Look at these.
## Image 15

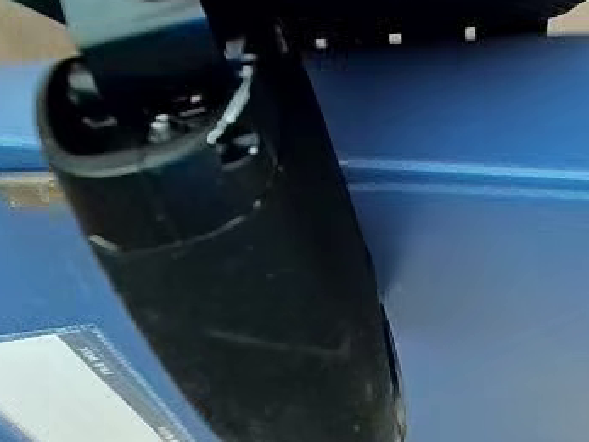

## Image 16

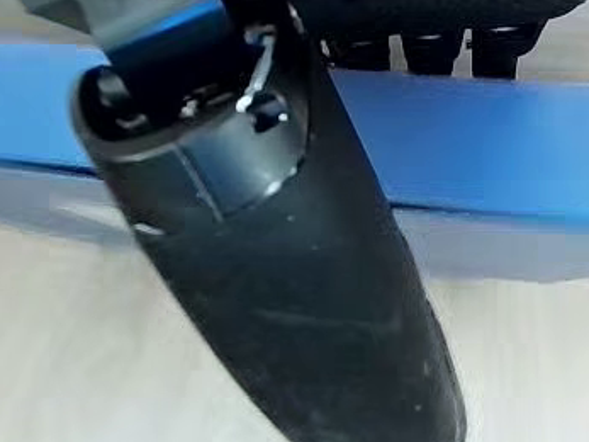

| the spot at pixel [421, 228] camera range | 108 millimeters. |
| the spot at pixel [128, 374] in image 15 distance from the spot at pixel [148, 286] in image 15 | 80 millimeters. |
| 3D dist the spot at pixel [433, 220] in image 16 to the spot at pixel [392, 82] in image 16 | 28 millimeters. |
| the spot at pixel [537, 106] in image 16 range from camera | 89 millimeters. |
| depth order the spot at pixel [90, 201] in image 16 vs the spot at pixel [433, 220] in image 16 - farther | The spot at pixel [90, 201] in image 16. |
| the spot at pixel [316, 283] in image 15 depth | 68 millimeters. |
